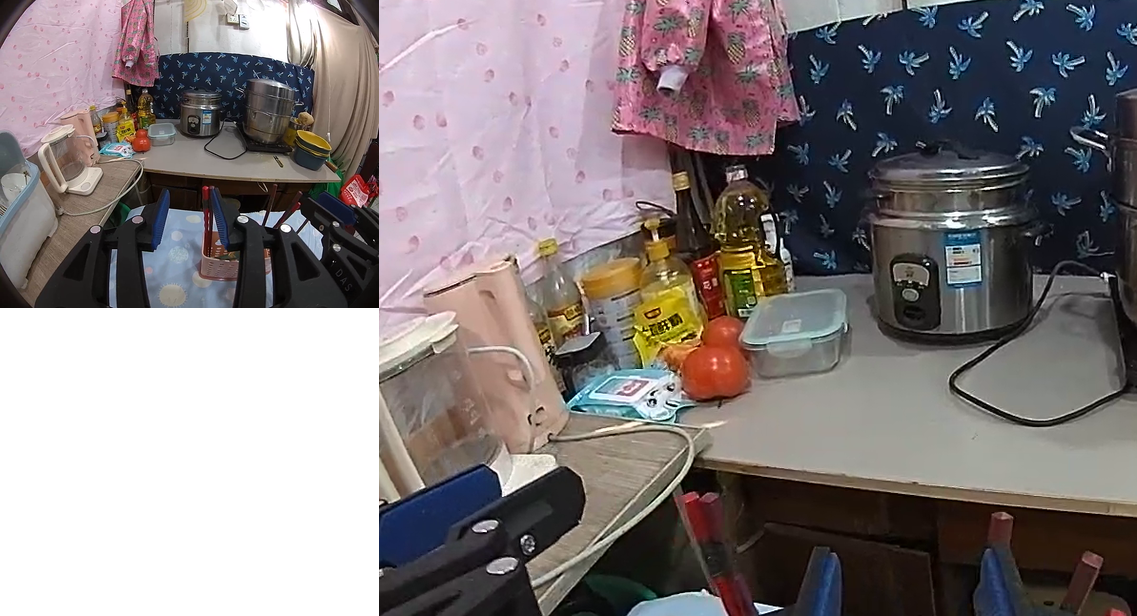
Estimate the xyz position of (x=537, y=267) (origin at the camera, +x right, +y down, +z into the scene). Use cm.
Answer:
(-37.0, -7.9, 94.1)

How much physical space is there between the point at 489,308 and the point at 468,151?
30.2 cm

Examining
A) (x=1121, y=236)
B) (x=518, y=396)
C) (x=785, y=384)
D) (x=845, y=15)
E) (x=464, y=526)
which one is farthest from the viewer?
(x=845, y=15)

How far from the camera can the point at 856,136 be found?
3.531ft

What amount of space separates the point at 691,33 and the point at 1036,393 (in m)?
0.79

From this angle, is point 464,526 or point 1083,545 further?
point 1083,545

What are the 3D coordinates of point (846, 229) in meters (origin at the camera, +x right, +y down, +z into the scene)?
(0.175, -0.161, 1.194)

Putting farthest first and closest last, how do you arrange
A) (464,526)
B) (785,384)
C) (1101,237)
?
(1101,237), (785,384), (464,526)

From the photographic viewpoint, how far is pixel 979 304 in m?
0.78

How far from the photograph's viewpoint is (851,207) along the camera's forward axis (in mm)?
1160

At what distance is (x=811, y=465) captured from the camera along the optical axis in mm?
616

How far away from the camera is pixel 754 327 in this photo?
855 millimetres

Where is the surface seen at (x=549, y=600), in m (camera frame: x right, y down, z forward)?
(-0.202, 0.246, 0.464)

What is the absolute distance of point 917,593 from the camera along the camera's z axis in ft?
2.46

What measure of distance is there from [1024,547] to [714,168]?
98.8 cm

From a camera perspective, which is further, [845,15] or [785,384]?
[845,15]

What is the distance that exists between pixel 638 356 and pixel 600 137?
421mm

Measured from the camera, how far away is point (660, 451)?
0.66m

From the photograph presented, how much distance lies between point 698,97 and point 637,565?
817 millimetres

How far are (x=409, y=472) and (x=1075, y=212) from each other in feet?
3.48

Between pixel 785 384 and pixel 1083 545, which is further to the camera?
pixel 785 384

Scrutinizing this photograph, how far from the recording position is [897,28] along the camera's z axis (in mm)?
952

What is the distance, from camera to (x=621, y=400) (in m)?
0.78
